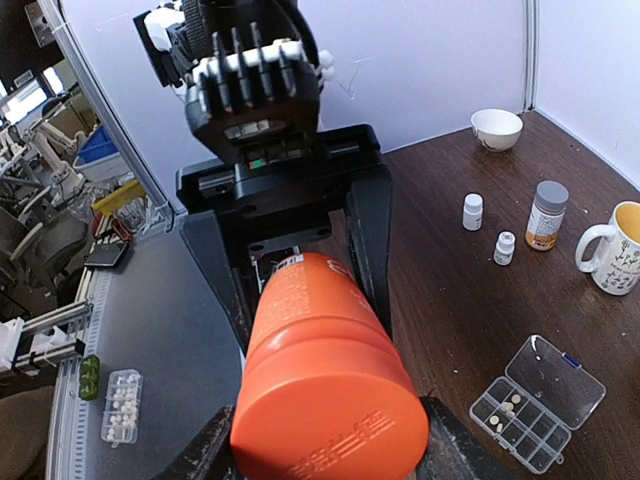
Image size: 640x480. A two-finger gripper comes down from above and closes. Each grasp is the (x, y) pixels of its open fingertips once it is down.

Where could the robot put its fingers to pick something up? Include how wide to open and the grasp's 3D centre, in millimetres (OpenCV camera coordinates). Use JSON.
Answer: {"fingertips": [[454, 212], [492, 215]], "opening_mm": 66, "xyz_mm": [249, -40, 533]}

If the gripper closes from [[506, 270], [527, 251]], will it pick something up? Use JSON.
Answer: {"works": false, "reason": "slips"}

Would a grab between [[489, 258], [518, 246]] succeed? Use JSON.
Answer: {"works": true}

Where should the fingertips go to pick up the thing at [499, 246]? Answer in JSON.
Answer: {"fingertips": [[489, 248], [517, 255]]}

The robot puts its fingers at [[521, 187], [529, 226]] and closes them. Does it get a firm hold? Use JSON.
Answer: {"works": false, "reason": "slips"}

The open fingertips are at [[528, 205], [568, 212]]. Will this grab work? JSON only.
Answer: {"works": true}

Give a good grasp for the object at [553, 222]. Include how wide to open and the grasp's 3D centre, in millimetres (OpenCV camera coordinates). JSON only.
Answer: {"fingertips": [[527, 199], [570, 214]], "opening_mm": 72, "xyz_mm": [339, -47, 436]}

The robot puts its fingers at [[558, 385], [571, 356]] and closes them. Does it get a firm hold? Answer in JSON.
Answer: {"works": true}

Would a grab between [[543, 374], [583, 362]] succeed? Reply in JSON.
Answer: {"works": true}

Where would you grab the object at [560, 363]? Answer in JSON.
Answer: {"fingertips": [[558, 386], [563, 349]]}

